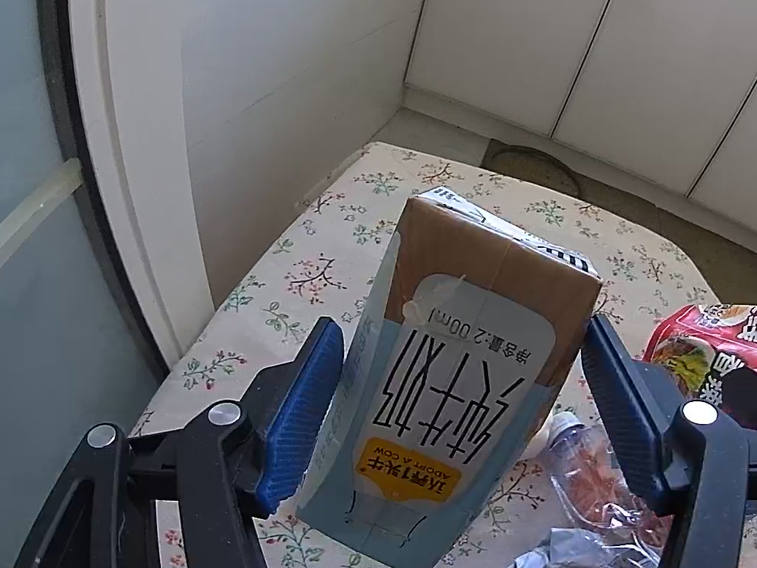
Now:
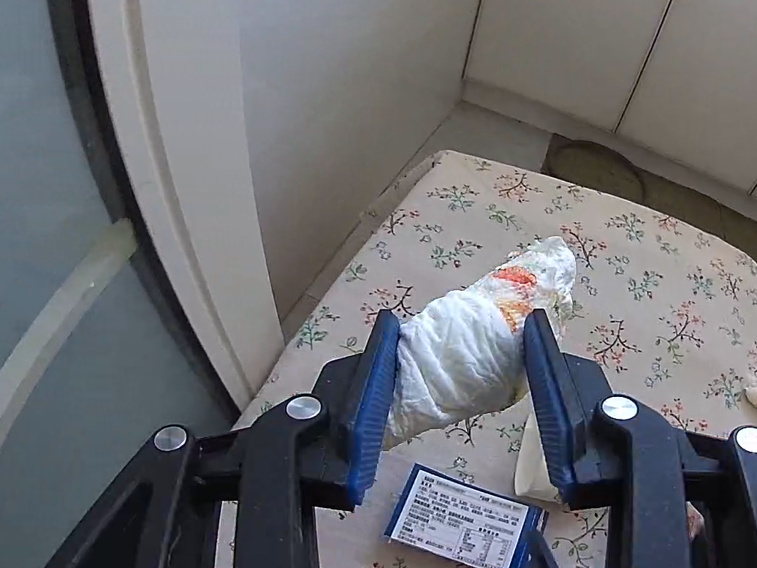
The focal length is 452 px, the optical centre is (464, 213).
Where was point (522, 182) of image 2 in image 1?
[445, 170]
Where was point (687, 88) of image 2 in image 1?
[622, 93]
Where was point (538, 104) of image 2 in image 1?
[477, 110]
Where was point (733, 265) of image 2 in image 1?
[656, 251]
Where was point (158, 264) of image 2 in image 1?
[100, 205]
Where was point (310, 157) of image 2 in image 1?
[249, 147]
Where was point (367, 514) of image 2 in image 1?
hidden
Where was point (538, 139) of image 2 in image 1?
[476, 144]
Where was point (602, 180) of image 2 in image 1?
[538, 184]
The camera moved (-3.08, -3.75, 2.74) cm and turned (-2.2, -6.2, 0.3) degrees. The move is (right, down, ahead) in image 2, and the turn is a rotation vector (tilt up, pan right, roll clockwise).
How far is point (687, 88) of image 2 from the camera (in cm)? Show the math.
Same point in image 1: (622, 93)
Lens distortion: too large to triangulate
Depth: about 90.2 cm
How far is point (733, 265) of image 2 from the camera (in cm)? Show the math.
Same point in image 1: (656, 251)
Lens distortion: too large to triangulate
Depth: about 49.9 cm
